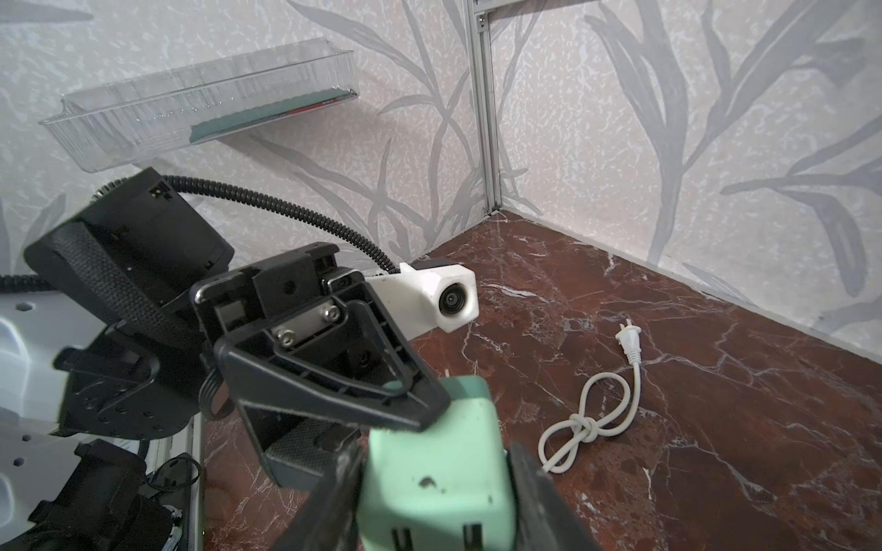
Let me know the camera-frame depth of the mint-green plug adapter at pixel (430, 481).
That's 8.1 cm.
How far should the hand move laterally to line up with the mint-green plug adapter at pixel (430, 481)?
0.1 cm right, roughly.
